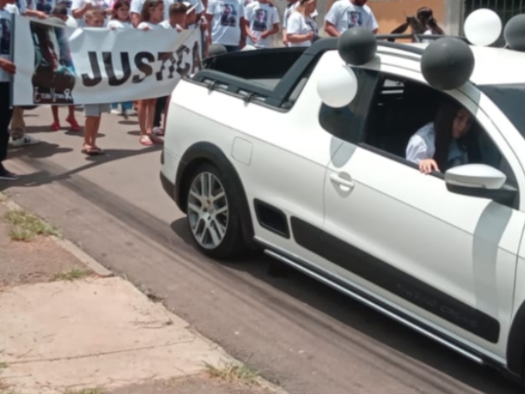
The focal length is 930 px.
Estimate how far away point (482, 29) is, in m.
5.76
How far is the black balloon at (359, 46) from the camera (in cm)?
507.0
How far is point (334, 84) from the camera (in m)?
5.06
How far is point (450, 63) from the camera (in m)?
4.43
